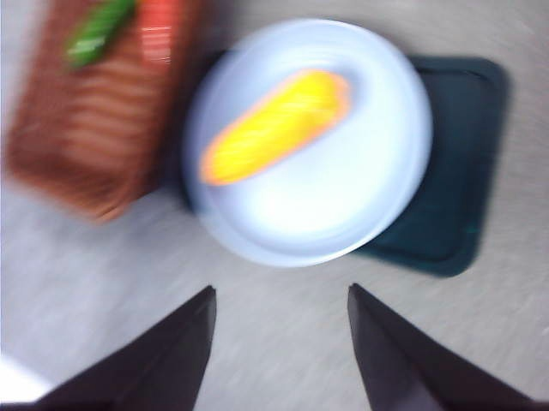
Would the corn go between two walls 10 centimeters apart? Yep.
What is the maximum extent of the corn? About 15.0 centimeters.
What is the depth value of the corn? About 30.2 centimeters.
